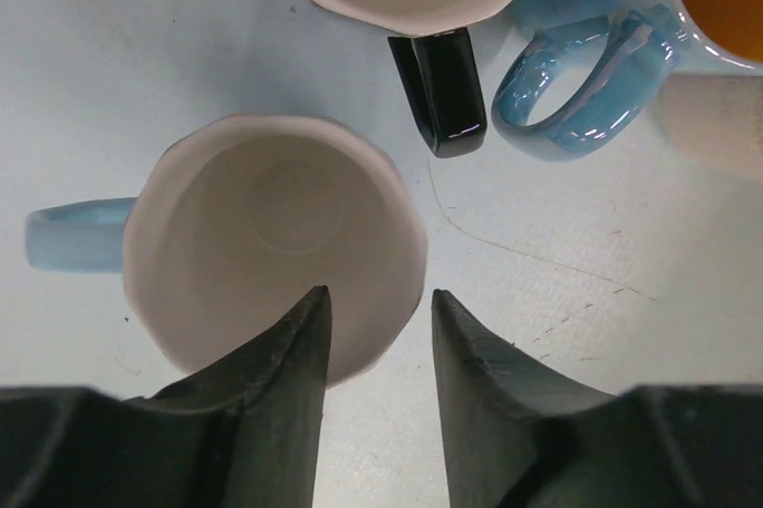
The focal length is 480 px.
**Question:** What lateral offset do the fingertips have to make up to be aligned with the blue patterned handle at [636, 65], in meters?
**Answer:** Something like 0.071 m right.

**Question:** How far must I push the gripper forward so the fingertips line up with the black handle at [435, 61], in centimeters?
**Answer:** 3.7 cm in the pointing direction.

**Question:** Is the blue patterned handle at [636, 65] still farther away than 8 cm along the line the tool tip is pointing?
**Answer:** No.

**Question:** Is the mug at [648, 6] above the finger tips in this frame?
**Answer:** Yes.

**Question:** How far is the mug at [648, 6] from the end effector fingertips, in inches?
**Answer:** Close to 4.3 in.

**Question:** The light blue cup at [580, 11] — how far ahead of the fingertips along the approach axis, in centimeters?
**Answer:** The light blue cup at [580, 11]: 8.4 cm.

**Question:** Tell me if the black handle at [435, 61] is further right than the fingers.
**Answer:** Yes.

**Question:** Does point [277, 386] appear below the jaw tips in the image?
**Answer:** Yes.

